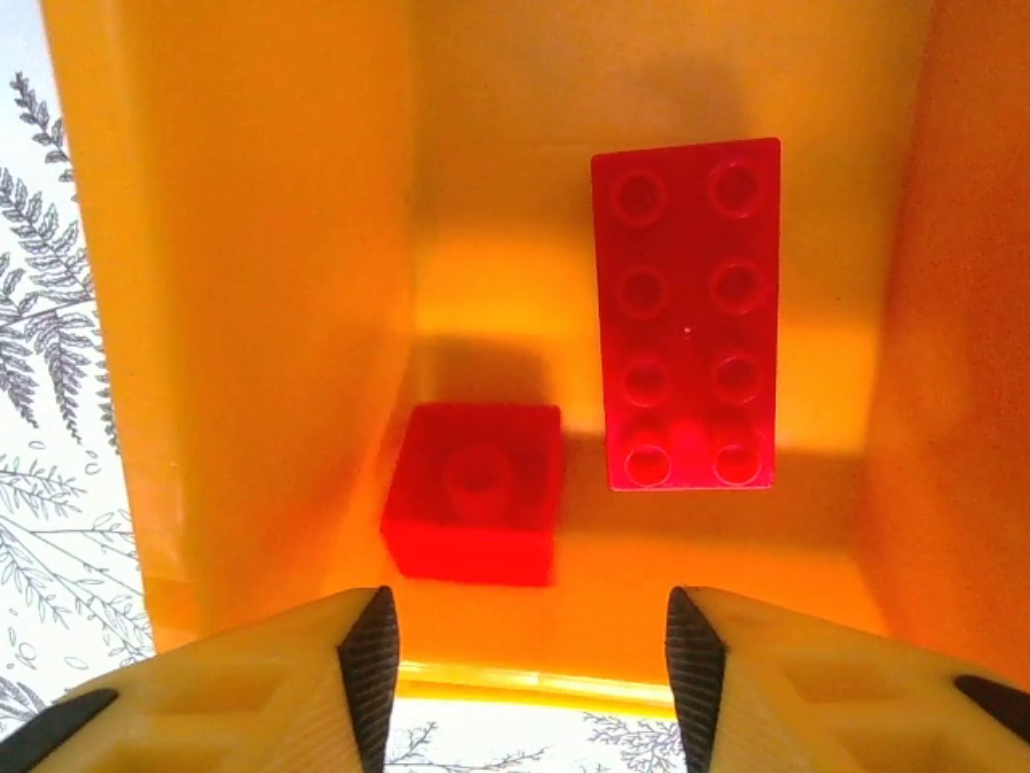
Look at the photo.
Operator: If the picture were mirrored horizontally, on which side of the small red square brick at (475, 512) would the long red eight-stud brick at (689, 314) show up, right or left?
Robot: left
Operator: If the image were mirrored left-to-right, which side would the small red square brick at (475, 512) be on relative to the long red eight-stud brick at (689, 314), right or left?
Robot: right
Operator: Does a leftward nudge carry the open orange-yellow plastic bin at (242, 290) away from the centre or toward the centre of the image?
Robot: away from the centre
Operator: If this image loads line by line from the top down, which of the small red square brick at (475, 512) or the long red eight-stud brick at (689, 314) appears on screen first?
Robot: the long red eight-stud brick
